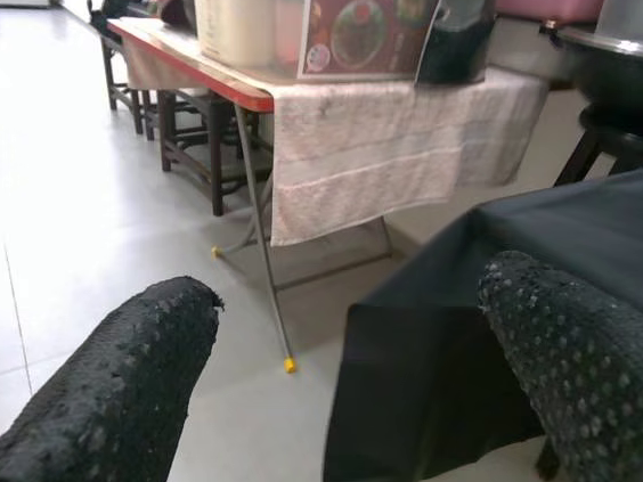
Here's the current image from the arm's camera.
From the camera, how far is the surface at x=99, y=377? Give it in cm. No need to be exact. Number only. 6
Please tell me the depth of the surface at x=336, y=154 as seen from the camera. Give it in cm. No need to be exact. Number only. 67
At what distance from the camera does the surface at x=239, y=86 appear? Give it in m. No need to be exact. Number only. 0.63
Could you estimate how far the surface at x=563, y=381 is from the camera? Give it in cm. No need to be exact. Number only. 7
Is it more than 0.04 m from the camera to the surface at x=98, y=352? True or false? true
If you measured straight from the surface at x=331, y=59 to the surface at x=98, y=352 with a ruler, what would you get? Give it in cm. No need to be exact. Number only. 63
